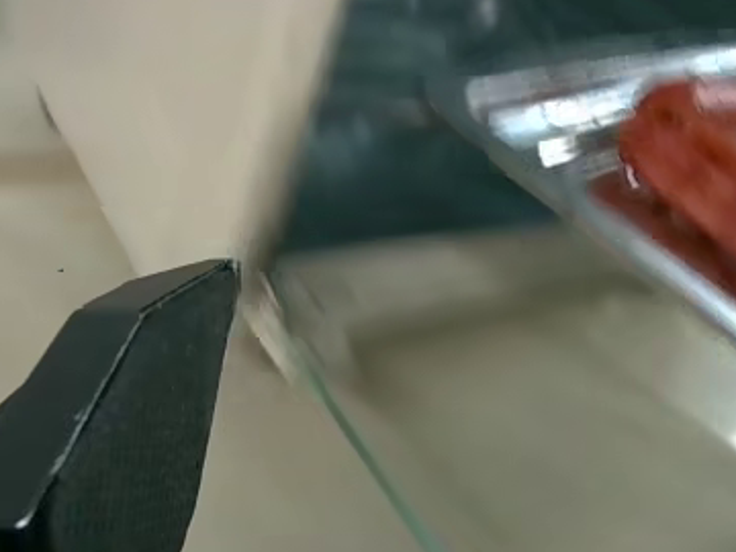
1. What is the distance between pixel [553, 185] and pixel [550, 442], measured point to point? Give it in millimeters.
108
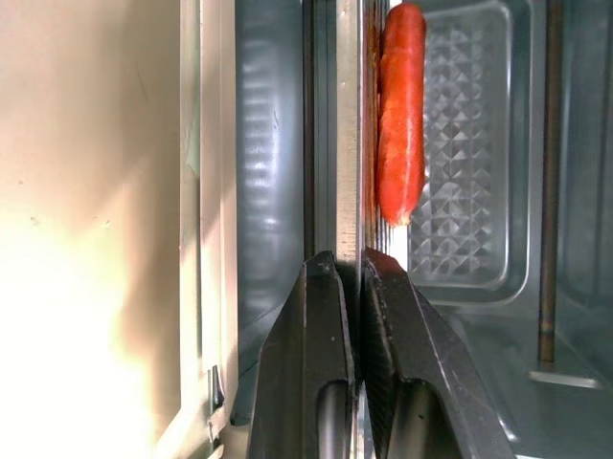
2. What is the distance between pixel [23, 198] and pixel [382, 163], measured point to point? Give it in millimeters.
116
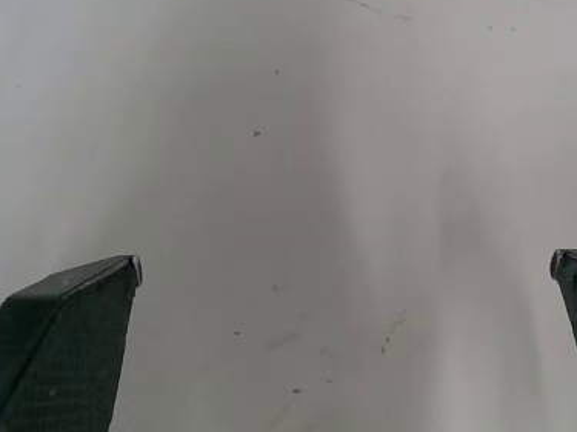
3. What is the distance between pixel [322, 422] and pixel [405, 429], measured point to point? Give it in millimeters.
16
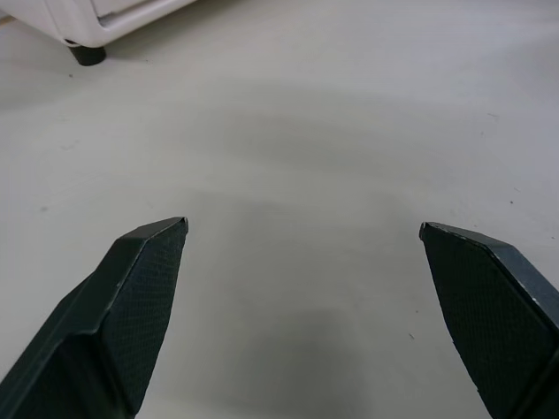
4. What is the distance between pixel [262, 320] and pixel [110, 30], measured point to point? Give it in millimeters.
196
